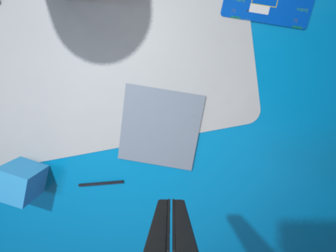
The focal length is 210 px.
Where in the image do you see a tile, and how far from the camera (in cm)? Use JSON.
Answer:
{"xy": [160, 126], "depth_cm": 23.1}

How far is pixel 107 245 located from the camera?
0.274 meters

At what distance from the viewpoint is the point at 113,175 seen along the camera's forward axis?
0.826ft

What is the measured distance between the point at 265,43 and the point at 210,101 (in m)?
0.080

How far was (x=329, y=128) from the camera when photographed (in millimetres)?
224

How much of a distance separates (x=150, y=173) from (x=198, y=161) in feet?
0.195

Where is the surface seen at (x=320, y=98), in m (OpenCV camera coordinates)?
(0.161, -0.029, 0.218)

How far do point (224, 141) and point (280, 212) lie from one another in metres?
0.113

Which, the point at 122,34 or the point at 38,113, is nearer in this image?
the point at 122,34

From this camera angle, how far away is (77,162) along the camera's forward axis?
251 millimetres

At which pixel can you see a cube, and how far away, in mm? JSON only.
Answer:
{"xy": [22, 181], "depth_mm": 217}

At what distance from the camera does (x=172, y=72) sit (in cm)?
22.0

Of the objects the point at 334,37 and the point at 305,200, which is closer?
the point at 334,37

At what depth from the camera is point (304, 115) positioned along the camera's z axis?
22.3 centimetres

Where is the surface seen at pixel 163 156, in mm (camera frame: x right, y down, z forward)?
(-5, 36, 239)

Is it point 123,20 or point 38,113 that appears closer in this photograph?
point 123,20

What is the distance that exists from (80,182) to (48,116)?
88 mm

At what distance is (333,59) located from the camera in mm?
209

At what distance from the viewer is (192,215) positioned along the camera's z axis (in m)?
0.257
